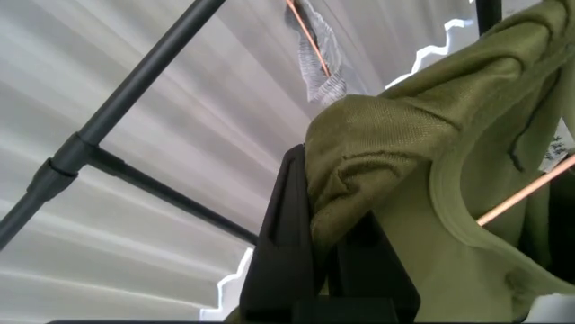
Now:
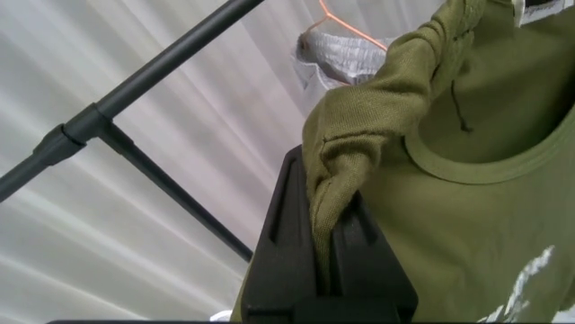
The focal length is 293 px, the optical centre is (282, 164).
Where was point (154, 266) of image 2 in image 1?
[157, 250]
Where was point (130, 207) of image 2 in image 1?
[121, 201]
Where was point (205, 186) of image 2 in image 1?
[191, 168]
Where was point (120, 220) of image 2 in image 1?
[114, 215]
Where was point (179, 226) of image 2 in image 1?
[173, 210]
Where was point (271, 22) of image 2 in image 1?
out of view
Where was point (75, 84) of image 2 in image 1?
[33, 86]
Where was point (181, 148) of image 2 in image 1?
[159, 134]
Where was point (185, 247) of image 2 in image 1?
[183, 228]
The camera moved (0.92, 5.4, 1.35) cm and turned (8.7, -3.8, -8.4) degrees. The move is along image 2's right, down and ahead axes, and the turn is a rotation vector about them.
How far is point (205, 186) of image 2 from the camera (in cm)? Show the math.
In image 1: (191, 168)
Lens distortion: small
Without the rotation = (191, 168) rotated by (-8.7, 3.8, 8.4) degrees = (208, 200)
Parallax in y = 200 - 186 = 14 px
Pixels from centre = 200 - 164 = 36 px
Depth = (focal length * move down - pixels from centre * move ahead) / parallax = (293 * 5.4 - 36 * 1.35) / 14 = (1582.2 - 48.6) / 14 = 1533.6 / 14 = 109.5 cm
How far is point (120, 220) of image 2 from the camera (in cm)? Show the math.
In image 1: (114, 215)
Lens distortion: small
Without the rotation = (114, 215) rotated by (-8.7, 3.8, 8.4) degrees = (125, 235)
Parallax in y = 235 - 220 = 15 px
Pixels from centre = 235 - 164 = 71 px
Depth = (focal length * move down - pixels from centre * move ahead) / parallax = (293 * 5.4 - 71 * 1.35) / 15 = (1582.2 - 95.85) / 15 = 1486.35 / 15 = 99.1 cm
